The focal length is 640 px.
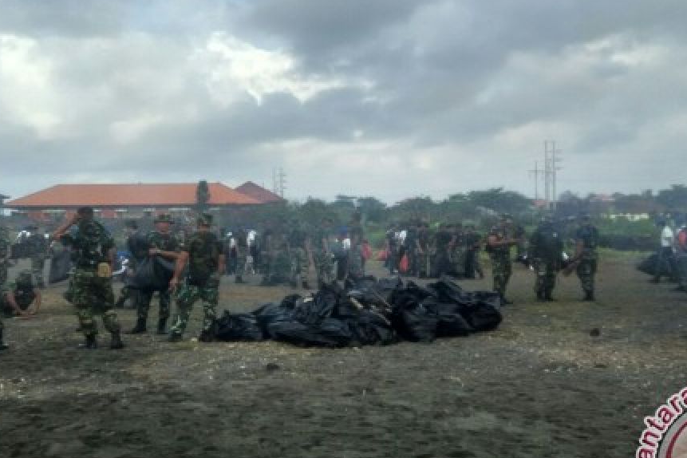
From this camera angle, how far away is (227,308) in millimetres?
12950

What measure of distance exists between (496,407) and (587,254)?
8727 mm

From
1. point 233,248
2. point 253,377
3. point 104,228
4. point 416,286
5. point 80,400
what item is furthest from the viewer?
point 233,248

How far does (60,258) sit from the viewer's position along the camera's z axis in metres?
15.6

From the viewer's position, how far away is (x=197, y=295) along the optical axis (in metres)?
9.05

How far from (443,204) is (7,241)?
41571 millimetres

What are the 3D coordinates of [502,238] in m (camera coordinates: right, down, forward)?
(3.23, 0.21, 12.97)

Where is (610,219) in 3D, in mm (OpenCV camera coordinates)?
(17328, -578, 41373)

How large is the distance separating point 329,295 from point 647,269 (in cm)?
1177

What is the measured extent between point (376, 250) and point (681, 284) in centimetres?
2307

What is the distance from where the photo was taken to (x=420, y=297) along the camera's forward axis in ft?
32.4

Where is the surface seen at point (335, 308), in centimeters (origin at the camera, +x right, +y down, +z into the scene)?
(-12, 115, 919)

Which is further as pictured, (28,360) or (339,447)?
(28,360)

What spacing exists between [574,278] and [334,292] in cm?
1206

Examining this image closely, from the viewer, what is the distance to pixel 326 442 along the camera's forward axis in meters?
4.63

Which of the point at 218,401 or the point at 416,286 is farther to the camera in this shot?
the point at 416,286

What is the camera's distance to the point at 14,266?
84.9 ft

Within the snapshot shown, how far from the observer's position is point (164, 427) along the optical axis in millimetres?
4970

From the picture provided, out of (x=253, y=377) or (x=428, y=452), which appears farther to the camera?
(x=253, y=377)

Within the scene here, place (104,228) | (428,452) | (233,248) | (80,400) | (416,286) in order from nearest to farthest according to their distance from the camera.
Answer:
(428,452)
(80,400)
(104,228)
(416,286)
(233,248)

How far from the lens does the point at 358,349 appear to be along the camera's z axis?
28.0 feet

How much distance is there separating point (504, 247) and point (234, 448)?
935 cm

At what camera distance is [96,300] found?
8.28m
